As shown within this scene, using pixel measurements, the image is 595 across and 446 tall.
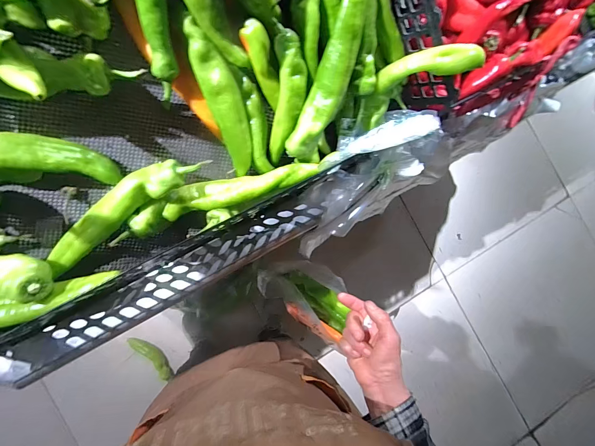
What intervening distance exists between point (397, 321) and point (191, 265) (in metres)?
1.208

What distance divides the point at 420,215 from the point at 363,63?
1.158 meters

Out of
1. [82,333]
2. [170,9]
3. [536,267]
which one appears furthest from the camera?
[536,267]

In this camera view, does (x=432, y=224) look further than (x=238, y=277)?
Yes

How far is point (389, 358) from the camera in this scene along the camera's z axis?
0.391 meters

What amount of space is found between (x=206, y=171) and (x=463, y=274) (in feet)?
4.774

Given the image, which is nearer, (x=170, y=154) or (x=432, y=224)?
(x=170, y=154)

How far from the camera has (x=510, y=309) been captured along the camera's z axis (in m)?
1.564

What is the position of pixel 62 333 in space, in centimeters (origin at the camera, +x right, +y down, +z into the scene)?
(-34.5, 16.2, 44.9)

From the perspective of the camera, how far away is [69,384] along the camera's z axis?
120.5 cm

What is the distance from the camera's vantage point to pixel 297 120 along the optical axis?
1.387 ft

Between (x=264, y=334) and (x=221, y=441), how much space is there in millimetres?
1016

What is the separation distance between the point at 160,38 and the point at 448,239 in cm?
151.4

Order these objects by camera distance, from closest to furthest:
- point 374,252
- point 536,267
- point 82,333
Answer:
point 82,333 < point 374,252 < point 536,267

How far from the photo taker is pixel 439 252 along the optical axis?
1.505 meters

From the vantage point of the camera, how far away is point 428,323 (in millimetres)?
1459

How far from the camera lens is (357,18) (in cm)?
36.0

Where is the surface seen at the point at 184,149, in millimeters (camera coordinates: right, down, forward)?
(-164, -107, 444)

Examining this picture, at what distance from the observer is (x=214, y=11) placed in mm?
342

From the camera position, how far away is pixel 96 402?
123.5 centimetres

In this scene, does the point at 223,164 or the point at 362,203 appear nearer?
the point at 223,164

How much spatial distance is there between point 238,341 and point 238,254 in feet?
2.792

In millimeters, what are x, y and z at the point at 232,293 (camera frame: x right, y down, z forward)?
(-258, 281, 1225)
